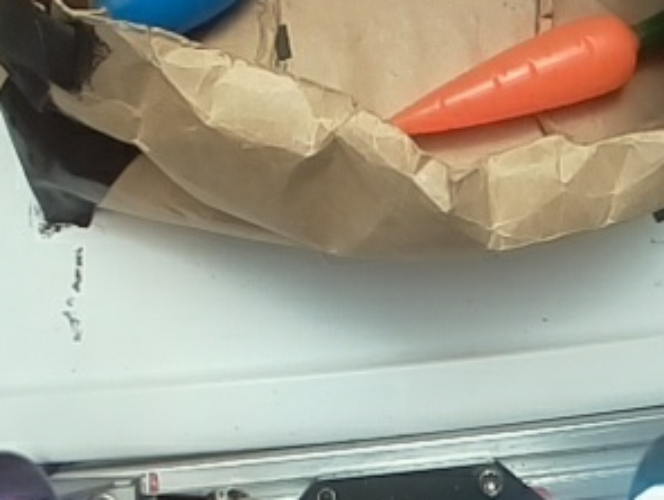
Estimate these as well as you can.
* **sensor-to-paper bag nest @ (223,125) distance:** 179 mm
* **d(the surface at (568,456), the paper bag nest @ (223,125)):** 194 mm
* **depth at the surface at (505,411):** 288 mm
* **the surface at (149,59) distance from lens:** 180 mm
* **measured depth of the surface at (59,296):** 290 mm
